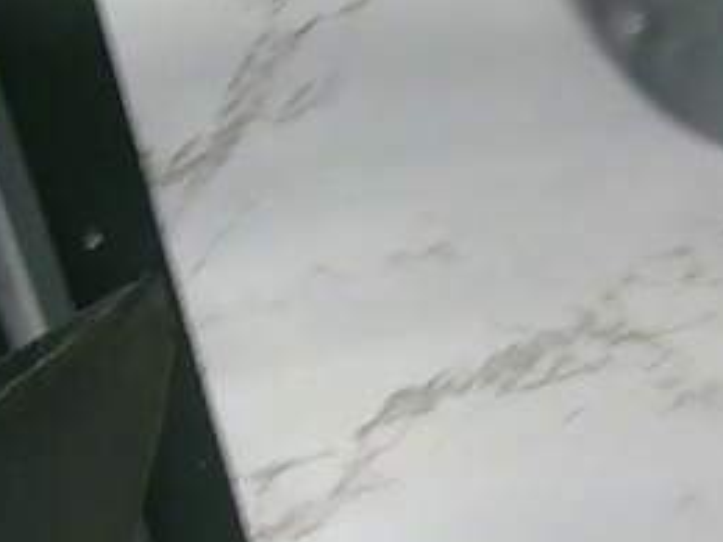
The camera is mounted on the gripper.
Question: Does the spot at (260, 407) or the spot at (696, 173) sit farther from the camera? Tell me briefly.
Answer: The spot at (260, 407) lies farther out.

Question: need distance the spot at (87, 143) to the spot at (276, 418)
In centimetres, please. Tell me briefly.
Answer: Straight line: 9.5 cm.

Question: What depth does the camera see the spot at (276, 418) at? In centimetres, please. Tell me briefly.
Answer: The camera is 32.5 cm from the spot at (276, 418).

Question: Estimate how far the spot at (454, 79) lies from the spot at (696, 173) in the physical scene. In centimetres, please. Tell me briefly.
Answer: Roughly 6.8 cm in a straight line.

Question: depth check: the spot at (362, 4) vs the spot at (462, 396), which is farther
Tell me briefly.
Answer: My answer is the spot at (462, 396).

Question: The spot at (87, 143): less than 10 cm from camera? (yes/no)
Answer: no

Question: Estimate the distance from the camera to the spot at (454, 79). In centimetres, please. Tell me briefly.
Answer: Its depth is about 26.6 cm.

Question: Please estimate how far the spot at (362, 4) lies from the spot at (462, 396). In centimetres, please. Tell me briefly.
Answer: About 11.9 cm.

